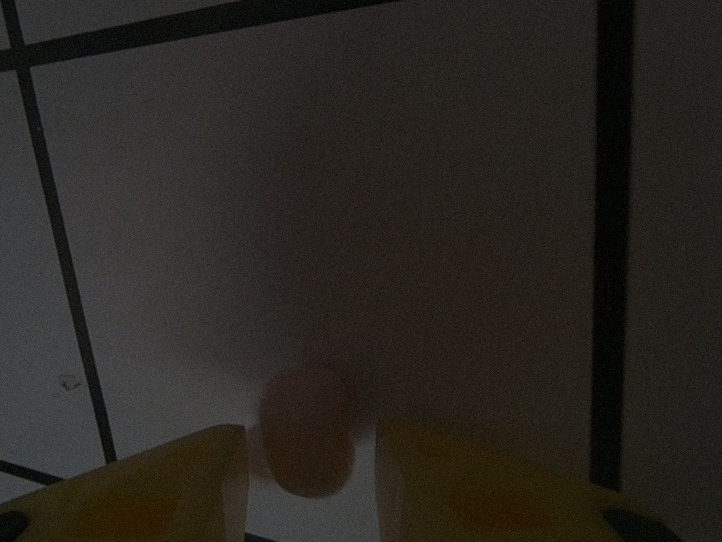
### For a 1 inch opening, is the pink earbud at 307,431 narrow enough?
yes

